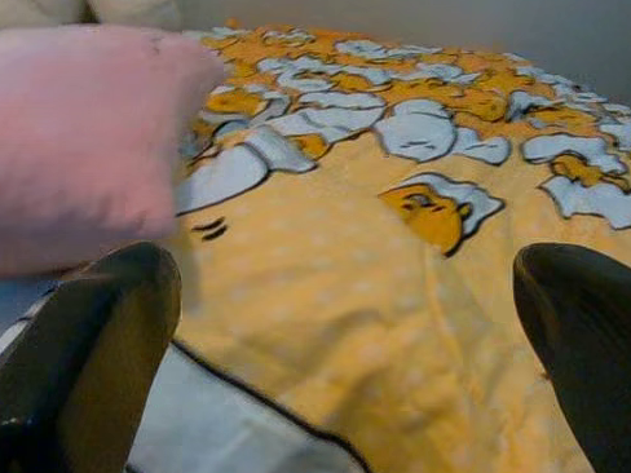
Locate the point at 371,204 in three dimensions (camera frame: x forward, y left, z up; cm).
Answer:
(40.7, -4.2, 2.4)

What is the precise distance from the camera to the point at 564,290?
3.42 inches

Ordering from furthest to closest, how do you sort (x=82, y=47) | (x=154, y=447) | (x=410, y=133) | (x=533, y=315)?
(x=410, y=133) → (x=82, y=47) → (x=154, y=447) → (x=533, y=315)

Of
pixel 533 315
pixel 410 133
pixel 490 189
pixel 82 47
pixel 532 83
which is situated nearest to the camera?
pixel 533 315

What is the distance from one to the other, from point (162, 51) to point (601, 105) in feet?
2.50

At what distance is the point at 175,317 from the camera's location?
0.10 metres

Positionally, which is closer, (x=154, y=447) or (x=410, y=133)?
(x=154, y=447)

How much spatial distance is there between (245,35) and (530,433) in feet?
3.72

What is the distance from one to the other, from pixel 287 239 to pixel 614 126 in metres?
0.64

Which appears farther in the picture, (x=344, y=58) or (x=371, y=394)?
(x=344, y=58)

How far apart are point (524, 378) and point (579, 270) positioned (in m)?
0.27

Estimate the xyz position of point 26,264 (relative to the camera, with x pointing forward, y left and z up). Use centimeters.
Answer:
(33.1, 18.3, -1.8)

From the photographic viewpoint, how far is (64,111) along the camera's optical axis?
0.34 m

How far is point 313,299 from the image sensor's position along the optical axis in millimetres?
331

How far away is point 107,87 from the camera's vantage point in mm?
381

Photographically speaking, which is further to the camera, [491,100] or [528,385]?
[491,100]

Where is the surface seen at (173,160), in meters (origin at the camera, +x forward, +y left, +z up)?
(0.380, 0.103, 0.054)

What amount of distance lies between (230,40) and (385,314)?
1.00 m

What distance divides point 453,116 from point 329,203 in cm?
41.5

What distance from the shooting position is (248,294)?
336mm

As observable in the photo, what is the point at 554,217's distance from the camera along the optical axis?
0.52m

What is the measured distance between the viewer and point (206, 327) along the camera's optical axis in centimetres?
32.5

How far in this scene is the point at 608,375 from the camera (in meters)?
0.08
